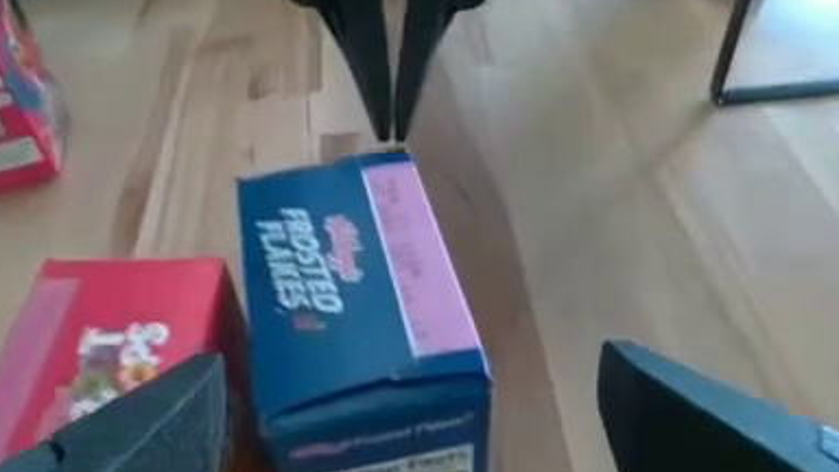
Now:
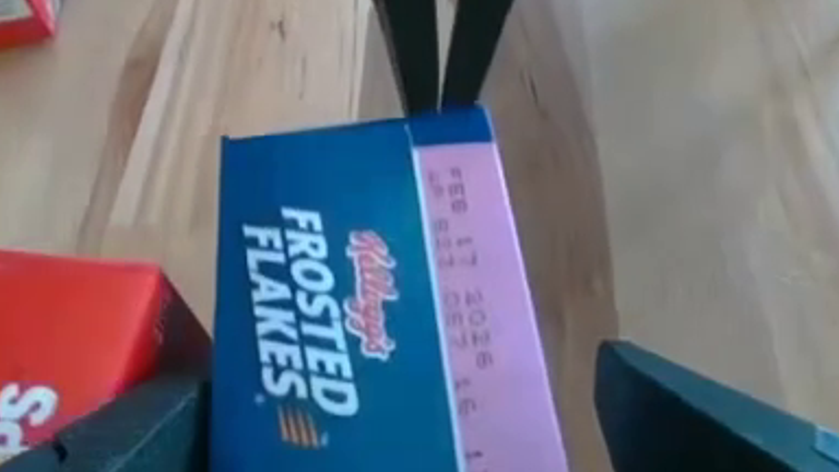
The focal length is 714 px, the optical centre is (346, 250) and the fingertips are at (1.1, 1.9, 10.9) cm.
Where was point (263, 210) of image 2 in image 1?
[268, 212]
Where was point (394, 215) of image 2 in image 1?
[354, 205]
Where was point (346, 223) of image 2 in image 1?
[323, 212]
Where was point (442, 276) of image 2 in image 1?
[387, 237]
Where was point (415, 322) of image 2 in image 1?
[373, 261]
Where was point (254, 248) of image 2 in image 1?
[265, 232]
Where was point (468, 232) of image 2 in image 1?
[402, 211]
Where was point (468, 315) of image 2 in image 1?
[405, 253]
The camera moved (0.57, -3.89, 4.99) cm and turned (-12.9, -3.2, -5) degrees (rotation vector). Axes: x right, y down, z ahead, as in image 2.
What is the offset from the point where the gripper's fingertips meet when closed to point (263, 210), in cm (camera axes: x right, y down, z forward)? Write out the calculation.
In image 1: (268, 212)
Lens distortion: small
With the camera's turn undone = (268, 212) rotated by (12.9, 3.2, 5) degrees = (317, 41)
Parallax in y = 41 - 210 = -169 px
Pixels from centre = 41 - 250 = -209 px
Depth = (focal length * move down - pixels from centre * move ahead) / parallax = (714 * (-3.89) - (-209) * 4.99) / (-169) = (-2777.46 - (-1042.91)) / (-169) = -1734.55 / (-169) = 10.3 cm
Right of the camera = (x - centre x) * depth / focal length = (263 - 346) * 10.3 / 714 = -1.2 cm
Down from the camera = (y - centre y) * depth / focal length = (210 - 250) * 10.3 / 714 = -0.6 cm
Offset = (right, down, depth) - fingertips = (-1.2, -0.6, 10.3) - (1.1, 1.9, 10.9) = (-2.3, -2.5, -0.6) cm
Would the fingertips close on that exact spot? no
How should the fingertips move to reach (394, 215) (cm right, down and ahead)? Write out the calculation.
In image 1: (354, 205)
Lens distortion: small
With the camera's turn undone = (354, 205) rotated by (12.9, 3.2, 5) degrees = (407, 41)
Parallax in y = 41 - 215 = -174 px
Pixels from centre = 41 - 250 = -209 px
Depth = (focal length * move down - pixels from centre * move ahead) / parallax = (714 * (-3.89) - (-209) * 4.99) / (-174) = (-2777.46 - (-1042.91)) / (-174) = -1734.55 / (-174) = 10.0 cm
Right of the camera = (x - centre x) * depth / focal length = (394 - 346) * 10.0 / 714 = 0.7 cm
Down from the camera = (y - centre y) * depth / focal length = (215 - 250) * 10.0 / 714 = -0.5 cm
Offset = (right, down, depth) - fingertips = (0.7, -0.5, 10.0) - (1.1, 1.9, 10.9) = (-0.4, -2.4, -0.9) cm
Would the fingertips close on that exact spot? no
